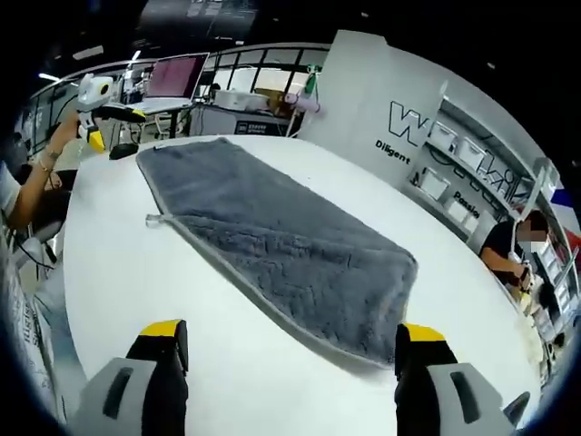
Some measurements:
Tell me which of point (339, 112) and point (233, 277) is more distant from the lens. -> Point (339, 112), it's more distant.
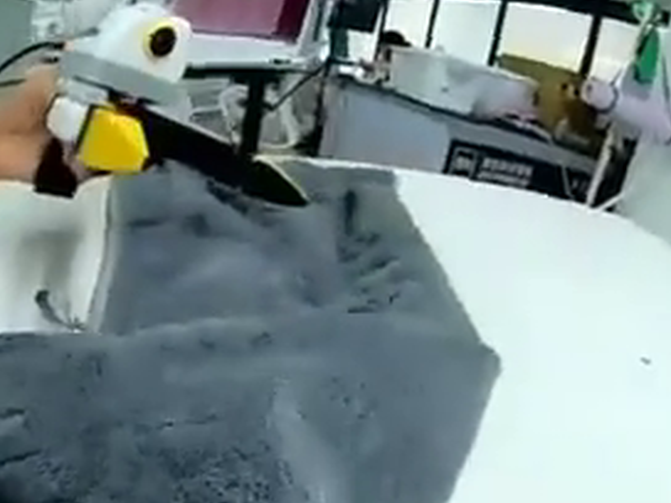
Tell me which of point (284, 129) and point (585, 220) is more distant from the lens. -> Point (284, 129), it's more distant.
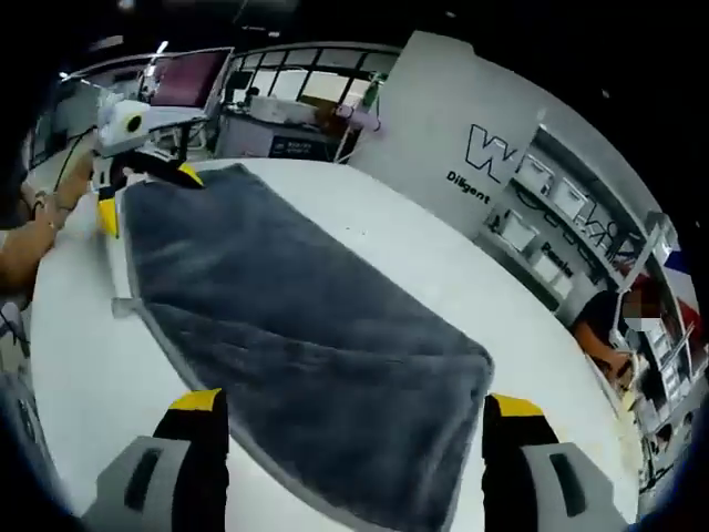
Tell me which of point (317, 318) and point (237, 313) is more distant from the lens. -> Point (317, 318), it's more distant.
